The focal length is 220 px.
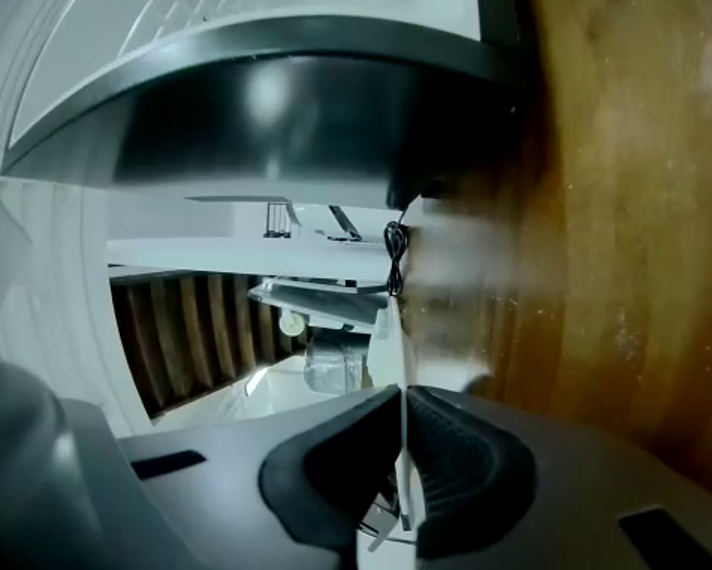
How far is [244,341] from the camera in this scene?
11.766 feet

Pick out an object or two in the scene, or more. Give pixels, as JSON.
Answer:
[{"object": "plate", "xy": [403, 338]}]

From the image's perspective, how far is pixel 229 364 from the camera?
3.34 metres

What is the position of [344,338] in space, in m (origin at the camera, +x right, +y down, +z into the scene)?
(-0.161, 0.735, 3.067)

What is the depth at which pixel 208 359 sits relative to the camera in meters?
3.08

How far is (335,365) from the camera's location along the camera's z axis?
284.7 cm

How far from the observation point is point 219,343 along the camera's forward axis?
325.2cm

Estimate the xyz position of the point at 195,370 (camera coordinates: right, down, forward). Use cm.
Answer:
(-244.9, 127.7, 303.1)

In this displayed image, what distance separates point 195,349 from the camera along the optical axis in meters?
2.96

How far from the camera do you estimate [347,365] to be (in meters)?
2.83

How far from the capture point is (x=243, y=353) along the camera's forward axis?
362.9 cm
